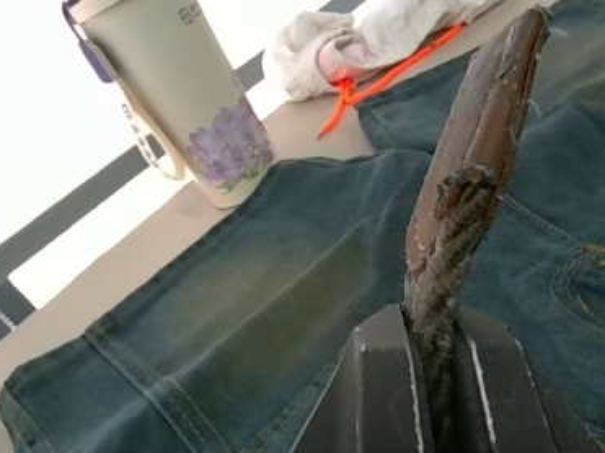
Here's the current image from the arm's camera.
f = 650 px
quick q: the spot at pixel (41, 442) farther from cam than the braided belt @ (478, 123)? Answer: Yes
Is the spot at pixel (553, 158) nearer the camera than the spot at pixel (370, 65), or is it the reverse? Answer: The spot at pixel (553, 158) is in front.
quick q: the spot at pixel (421, 92) farther from cam than the spot at pixel (538, 245)? Answer: Yes
